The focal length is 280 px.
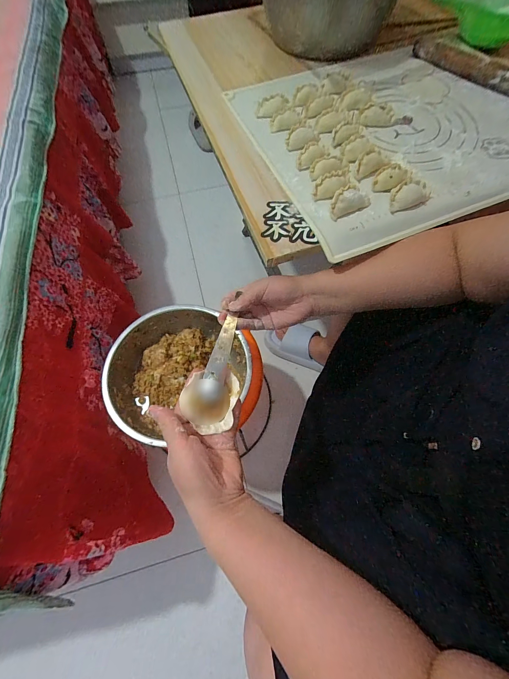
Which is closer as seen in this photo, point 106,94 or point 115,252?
point 115,252

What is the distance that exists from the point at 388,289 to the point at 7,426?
504 millimetres

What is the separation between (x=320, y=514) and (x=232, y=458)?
0.26 metres

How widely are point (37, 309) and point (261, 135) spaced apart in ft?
1.48

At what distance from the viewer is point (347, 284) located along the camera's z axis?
370 millimetres

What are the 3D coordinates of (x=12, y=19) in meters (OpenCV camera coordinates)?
(-0.563, -0.745, 0.659)

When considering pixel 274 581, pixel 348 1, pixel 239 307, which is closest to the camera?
pixel 274 581

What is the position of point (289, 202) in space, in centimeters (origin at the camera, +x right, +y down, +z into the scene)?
(4.8, -18.8, 38.9)

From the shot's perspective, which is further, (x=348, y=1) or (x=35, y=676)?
(x=35, y=676)

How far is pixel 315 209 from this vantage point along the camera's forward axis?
0.38 m

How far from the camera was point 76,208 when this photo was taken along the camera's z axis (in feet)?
2.14

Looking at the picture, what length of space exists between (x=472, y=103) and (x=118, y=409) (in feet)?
2.50

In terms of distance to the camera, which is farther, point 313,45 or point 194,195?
point 194,195

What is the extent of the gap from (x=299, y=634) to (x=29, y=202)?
676 millimetres

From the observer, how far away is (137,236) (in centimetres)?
102.6

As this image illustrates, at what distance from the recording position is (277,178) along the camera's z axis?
16.10 inches

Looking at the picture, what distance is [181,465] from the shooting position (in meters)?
0.26

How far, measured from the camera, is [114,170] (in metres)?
1.01

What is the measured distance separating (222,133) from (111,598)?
3.081 feet

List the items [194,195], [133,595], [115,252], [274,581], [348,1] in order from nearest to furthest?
[274,581]
[348,1]
[133,595]
[115,252]
[194,195]

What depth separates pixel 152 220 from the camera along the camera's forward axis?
1.06 meters

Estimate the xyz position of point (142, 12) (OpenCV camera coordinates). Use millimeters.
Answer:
(-533, -1554, 1344)

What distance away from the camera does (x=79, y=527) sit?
0.42m
